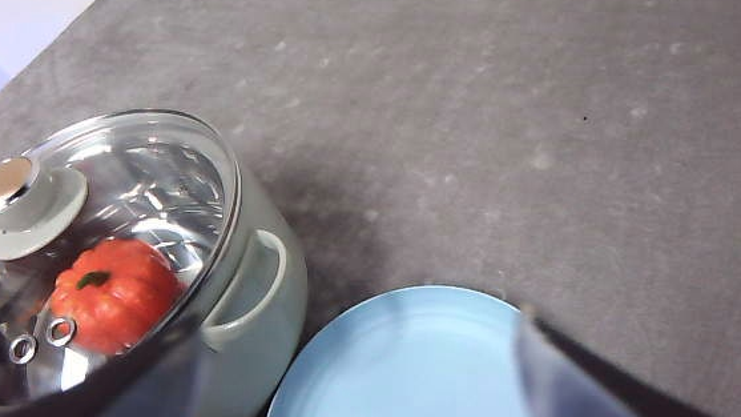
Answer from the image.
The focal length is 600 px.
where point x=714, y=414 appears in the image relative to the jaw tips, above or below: below
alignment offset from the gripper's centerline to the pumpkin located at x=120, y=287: left 153 mm, then down 111 mm
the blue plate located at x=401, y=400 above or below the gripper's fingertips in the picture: below
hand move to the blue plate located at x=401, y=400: right 27 mm, then down 185 mm, then forward 207 mm
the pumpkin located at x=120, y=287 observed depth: 385 mm
